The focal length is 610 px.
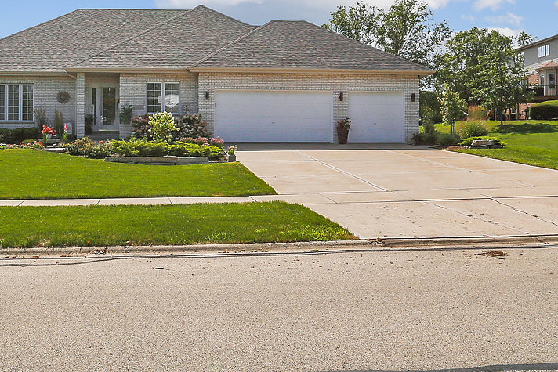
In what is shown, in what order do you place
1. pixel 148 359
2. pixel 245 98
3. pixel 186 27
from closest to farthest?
pixel 148 359 → pixel 245 98 → pixel 186 27

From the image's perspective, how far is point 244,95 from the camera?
83.6 feet

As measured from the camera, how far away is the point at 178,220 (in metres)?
10.1

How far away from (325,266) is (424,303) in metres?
1.73

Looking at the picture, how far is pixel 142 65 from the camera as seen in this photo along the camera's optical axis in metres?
25.5

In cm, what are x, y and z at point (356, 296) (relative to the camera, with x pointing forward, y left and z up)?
(646, -73, -108)

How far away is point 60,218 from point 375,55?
2025 cm

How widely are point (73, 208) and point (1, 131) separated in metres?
15.6

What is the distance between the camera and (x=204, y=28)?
1191 inches

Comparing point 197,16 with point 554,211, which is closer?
point 554,211

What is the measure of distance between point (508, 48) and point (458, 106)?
10.6 meters

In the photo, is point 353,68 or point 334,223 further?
point 353,68

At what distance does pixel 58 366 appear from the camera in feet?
14.5

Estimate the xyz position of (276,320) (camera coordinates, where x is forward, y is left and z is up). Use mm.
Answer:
(5637, 49, -1173)

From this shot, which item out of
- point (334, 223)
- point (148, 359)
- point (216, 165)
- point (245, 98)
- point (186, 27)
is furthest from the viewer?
point (186, 27)

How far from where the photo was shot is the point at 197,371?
14.6 ft

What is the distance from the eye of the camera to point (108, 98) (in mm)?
26639

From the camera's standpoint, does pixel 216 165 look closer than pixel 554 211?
No

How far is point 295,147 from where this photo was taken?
24368 mm

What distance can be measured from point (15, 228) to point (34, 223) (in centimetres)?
40

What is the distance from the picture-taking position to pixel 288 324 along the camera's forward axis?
18.2ft

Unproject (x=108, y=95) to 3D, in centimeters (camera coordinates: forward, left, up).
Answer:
(2662, 766, 407)

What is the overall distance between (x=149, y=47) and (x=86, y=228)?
64.2 feet
